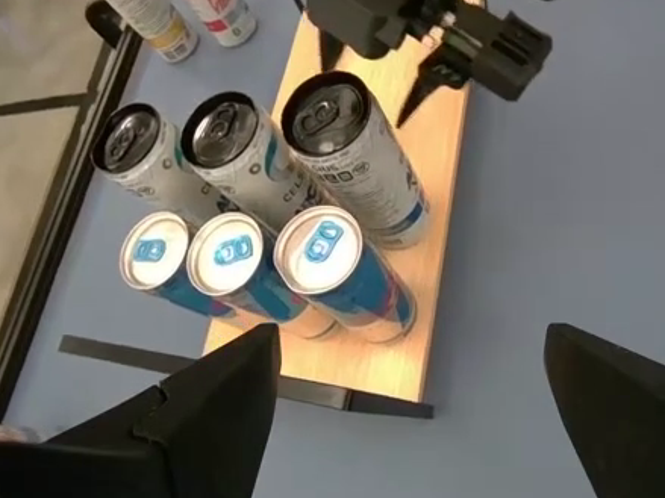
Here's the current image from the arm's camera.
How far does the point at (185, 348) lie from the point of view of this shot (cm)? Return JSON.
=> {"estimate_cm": 47.9}
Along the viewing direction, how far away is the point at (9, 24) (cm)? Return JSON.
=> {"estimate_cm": 269.8}
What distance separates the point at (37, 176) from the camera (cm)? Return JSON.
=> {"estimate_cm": 208.9}
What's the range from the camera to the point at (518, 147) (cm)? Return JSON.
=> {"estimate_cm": 42.5}
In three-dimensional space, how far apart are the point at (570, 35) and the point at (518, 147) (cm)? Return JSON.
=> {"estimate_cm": 12.6}
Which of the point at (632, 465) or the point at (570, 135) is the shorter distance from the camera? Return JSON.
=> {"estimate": "point at (632, 465)"}
